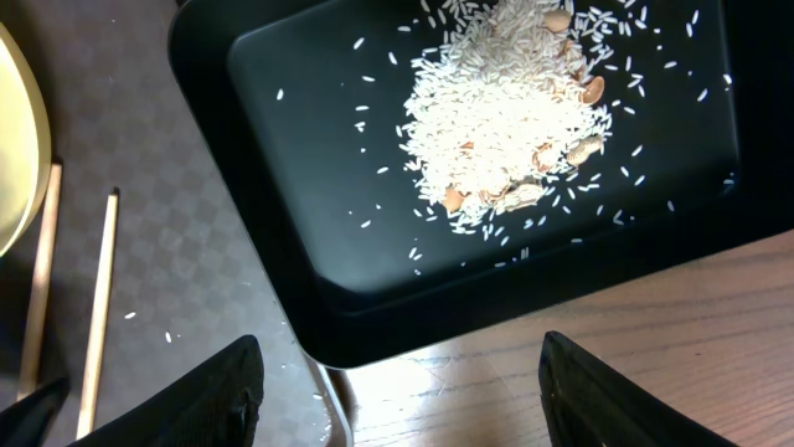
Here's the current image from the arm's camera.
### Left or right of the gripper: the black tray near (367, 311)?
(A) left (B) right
A

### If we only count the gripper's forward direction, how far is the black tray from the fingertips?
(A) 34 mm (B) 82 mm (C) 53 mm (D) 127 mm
D

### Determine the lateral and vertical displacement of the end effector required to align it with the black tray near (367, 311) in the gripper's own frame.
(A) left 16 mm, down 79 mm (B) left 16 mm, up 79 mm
A

